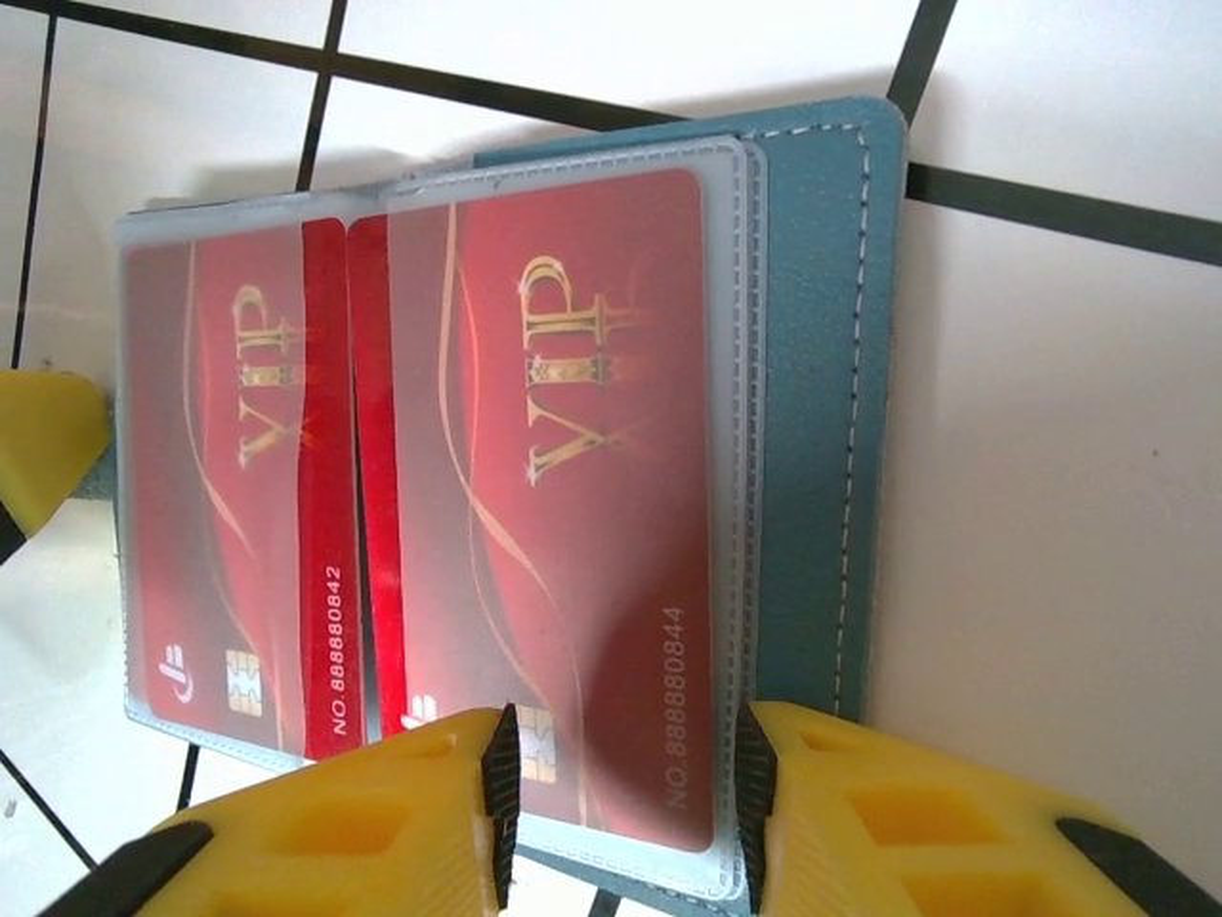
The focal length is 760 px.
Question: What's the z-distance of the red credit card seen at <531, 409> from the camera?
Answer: Estimated at 9.8 centimeters.

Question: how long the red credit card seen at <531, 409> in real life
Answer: Maybe 8.3 centimeters.

